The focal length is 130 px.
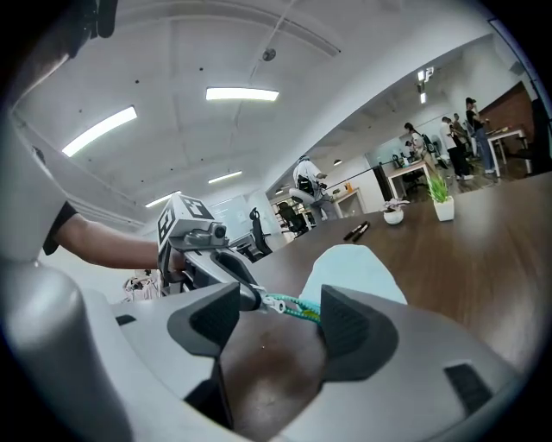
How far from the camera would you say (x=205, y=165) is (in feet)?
13.641

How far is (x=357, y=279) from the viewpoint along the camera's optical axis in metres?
0.195

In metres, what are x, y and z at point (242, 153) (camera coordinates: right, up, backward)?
(-1.428, 2.633, -4.564)

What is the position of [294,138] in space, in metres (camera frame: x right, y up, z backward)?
(0.412, 2.354, -3.307)

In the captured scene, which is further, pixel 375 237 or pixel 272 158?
pixel 272 158

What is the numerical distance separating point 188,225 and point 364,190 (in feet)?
9.913

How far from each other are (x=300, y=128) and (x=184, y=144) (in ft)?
10.499

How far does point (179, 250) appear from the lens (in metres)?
0.134

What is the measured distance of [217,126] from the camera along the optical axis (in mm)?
2819

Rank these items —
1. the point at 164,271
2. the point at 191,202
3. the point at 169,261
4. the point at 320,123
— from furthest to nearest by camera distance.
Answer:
the point at 320,123
the point at 191,202
the point at 169,261
the point at 164,271

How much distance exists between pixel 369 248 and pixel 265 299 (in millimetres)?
311

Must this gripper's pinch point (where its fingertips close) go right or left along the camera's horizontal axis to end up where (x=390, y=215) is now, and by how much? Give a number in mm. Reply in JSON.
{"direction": "right", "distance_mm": 345}

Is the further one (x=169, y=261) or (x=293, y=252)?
(x=293, y=252)

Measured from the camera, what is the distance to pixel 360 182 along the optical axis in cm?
241.8

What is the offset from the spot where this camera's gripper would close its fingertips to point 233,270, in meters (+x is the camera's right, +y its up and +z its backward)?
(-0.060, -0.017, -0.068)

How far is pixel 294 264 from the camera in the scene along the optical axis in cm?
44.0

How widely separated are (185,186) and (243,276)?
574.9 centimetres

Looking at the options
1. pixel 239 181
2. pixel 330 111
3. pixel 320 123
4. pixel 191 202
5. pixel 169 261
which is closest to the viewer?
pixel 169 261

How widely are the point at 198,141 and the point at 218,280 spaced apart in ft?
14.119

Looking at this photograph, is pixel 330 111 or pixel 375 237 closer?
pixel 375 237

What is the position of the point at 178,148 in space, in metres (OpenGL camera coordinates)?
(-2.820, 2.042, -2.777)

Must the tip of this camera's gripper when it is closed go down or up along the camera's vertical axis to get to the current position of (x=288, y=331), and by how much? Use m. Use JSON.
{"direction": "down", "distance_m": 0.129}

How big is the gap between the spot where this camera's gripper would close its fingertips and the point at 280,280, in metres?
0.289

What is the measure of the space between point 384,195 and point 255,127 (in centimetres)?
389.5

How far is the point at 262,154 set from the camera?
4.924 metres

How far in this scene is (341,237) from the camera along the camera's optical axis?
46.9 cm

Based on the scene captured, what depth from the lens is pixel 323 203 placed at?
1976 millimetres
